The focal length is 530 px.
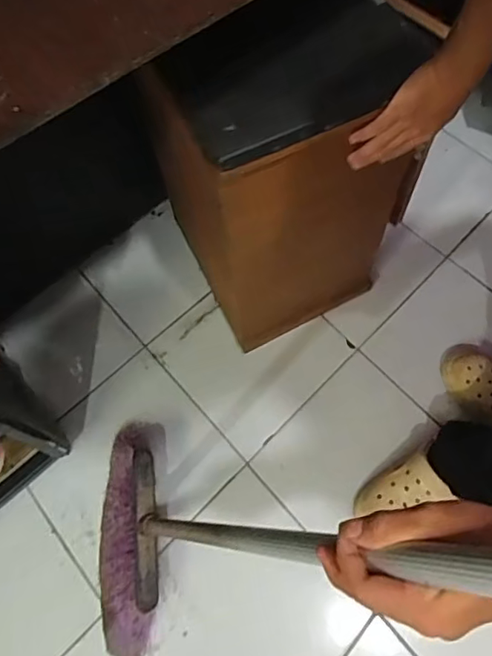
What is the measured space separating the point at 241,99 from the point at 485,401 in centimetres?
70.1

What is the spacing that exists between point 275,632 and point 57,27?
2.924ft

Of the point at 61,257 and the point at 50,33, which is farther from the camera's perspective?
the point at 61,257

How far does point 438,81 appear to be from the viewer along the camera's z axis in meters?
0.505

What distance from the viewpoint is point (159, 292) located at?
3.667 ft

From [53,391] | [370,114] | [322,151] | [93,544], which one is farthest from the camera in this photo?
[53,391]

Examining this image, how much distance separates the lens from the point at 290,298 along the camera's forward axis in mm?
917

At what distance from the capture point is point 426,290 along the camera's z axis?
3.568ft

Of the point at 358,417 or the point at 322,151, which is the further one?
the point at 358,417

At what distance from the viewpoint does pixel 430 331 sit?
3.488 ft

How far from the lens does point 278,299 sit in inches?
35.29

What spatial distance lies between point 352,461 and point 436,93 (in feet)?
2.227

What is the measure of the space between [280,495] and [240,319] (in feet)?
1.028

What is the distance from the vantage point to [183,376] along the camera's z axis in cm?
105.9

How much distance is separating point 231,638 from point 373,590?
645 millimetres

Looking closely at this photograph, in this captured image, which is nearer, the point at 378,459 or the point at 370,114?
the point at 370,114

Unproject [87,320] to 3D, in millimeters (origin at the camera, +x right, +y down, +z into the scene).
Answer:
(-319, -25, 1104)

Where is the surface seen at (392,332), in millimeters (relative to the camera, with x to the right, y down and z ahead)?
(296, 2, 1067)

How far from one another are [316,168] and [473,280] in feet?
1.992

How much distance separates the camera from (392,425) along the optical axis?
101.5 centimetres

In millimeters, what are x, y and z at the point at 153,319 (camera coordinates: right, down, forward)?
(-186, -27, 1099)

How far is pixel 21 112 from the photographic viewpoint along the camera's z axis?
0.983 ft

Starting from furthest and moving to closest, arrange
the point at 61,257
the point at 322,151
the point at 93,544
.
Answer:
the point at 61,257 > the point at 93,544 > the point at 322,151
